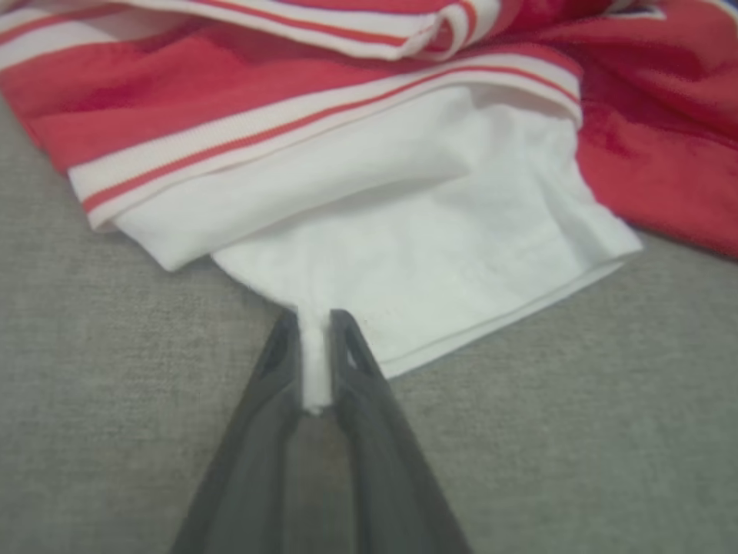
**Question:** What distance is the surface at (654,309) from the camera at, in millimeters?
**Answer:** 118 mm

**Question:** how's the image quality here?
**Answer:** a bit soft and hazy

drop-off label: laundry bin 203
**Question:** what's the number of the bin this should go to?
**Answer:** it should go to laundry bin 203.

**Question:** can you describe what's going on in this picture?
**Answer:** a dark two-fingered gripper is pinching the edge of a piece of white fabric. red fabric with white and red striped trim is bunched up above it. everything is lying on a plain grey surface.

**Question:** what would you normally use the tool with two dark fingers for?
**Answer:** it's a gripper, used for grabbing and holding things.

